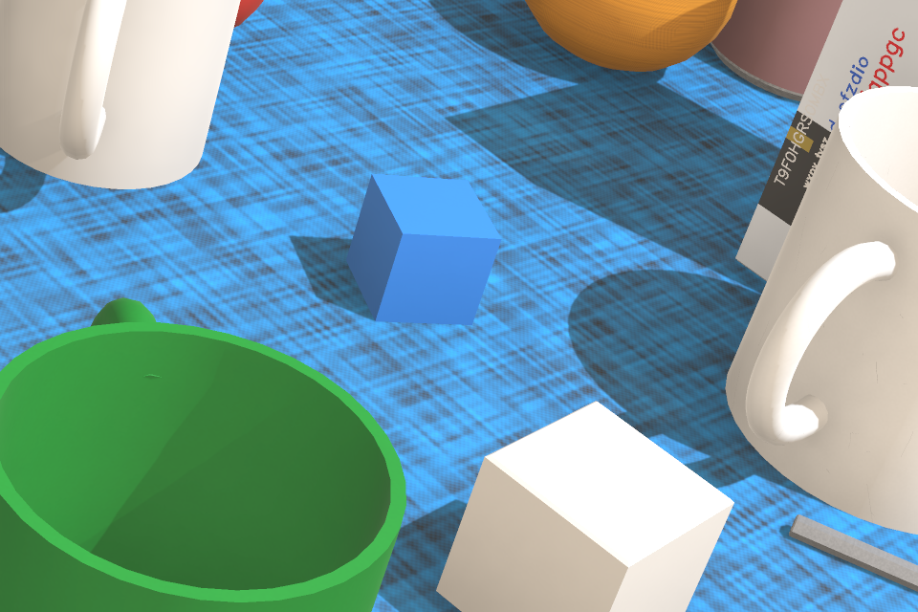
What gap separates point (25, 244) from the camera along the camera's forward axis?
56.9cm

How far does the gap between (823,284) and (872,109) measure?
0.086m

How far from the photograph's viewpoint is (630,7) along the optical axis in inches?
28.29

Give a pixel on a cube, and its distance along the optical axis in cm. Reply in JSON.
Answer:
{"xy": [583, 524], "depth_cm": 46.4}

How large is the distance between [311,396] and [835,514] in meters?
0.202

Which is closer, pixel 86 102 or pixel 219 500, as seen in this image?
pixel 219 500

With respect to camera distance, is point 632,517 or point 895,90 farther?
point 895,90

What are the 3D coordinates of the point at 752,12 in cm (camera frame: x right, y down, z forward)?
(10.7, -10.7, 77.4)

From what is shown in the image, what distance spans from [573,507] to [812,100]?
21.6cm

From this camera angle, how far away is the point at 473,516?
48.3 centimetres

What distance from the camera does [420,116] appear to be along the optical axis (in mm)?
692

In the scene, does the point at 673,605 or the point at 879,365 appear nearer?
the point at 673,605

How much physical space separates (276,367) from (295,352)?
0.141 meters

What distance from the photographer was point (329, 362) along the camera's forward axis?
0.563 m

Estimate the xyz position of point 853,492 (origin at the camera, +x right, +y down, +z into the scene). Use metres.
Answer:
(0.106, 0.050, 0.569)

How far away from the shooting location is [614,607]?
46.5cm

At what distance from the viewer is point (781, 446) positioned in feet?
1.894

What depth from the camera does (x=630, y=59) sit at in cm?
73.7
